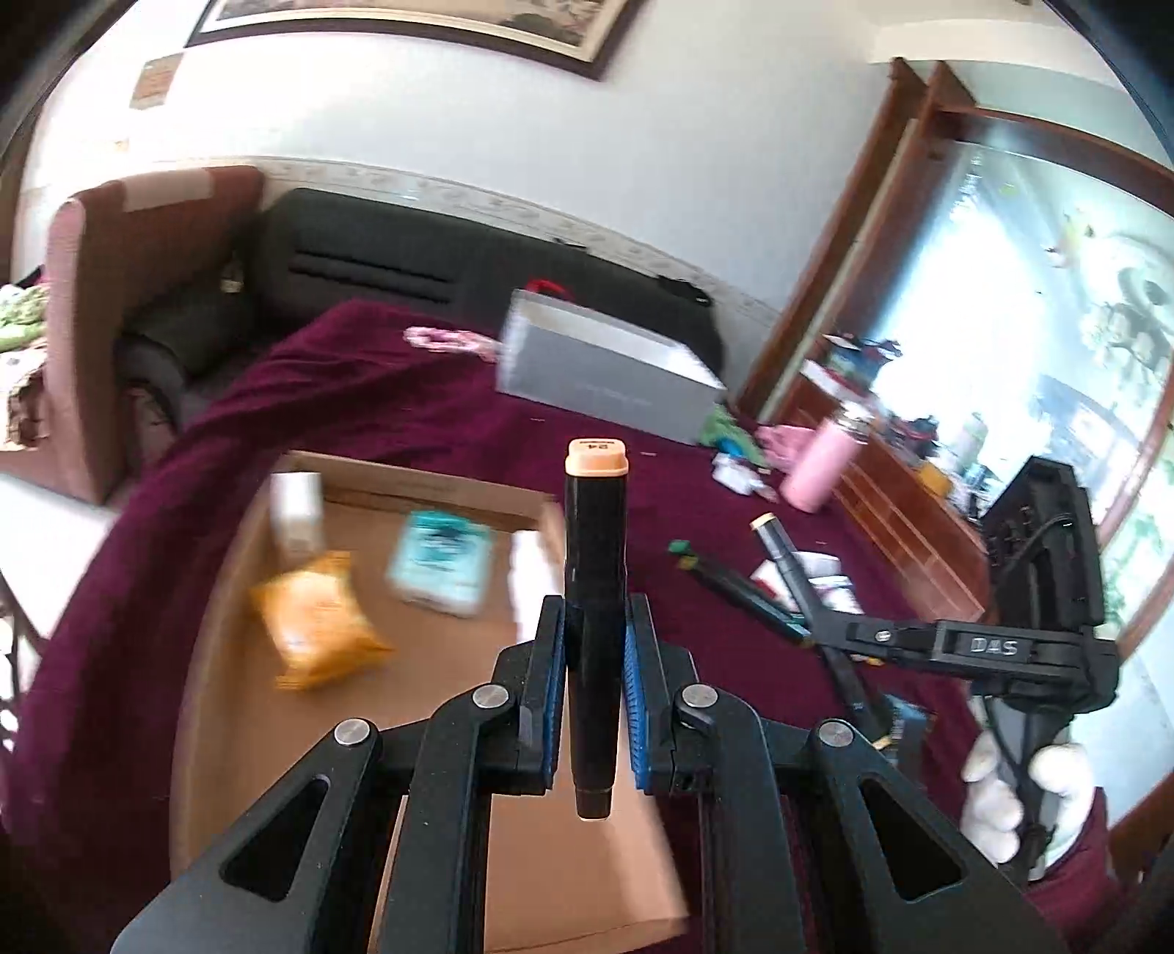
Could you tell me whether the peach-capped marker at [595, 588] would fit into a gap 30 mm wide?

Yes

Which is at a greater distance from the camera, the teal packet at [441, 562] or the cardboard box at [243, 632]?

The teal packet

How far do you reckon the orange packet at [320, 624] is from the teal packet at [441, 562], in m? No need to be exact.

About 0.09 m

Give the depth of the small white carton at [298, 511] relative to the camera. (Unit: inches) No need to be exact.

About 8 in

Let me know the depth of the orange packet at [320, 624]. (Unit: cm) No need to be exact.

About 18 cm

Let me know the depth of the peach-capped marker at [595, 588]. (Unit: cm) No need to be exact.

About 10 cm

